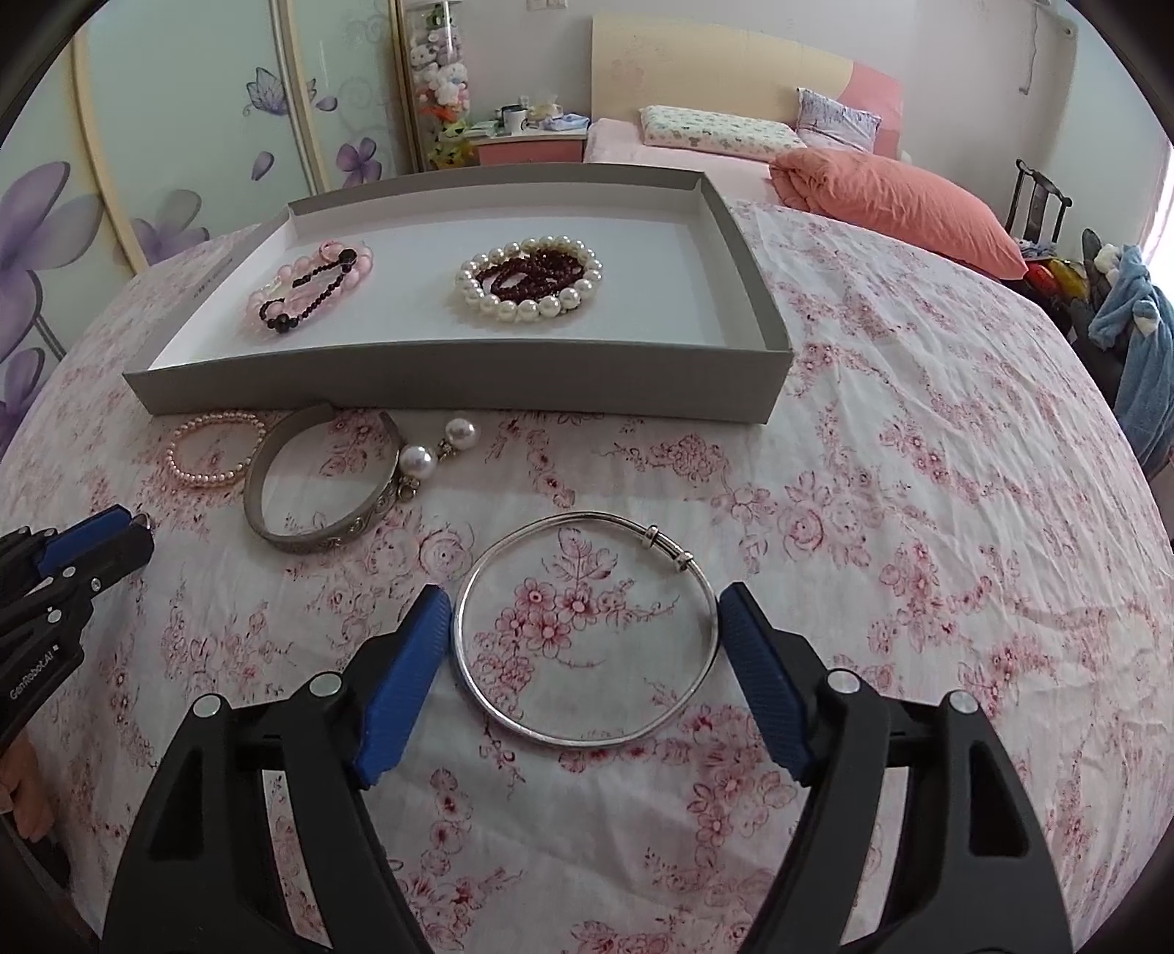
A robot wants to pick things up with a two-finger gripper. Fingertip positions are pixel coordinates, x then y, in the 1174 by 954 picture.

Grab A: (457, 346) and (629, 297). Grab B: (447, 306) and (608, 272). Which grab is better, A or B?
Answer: B

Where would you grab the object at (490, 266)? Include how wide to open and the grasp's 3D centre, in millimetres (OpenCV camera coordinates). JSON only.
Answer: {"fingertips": [[440, 296], [620, 278]], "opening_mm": 90, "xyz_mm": [-28, -94, 207]}

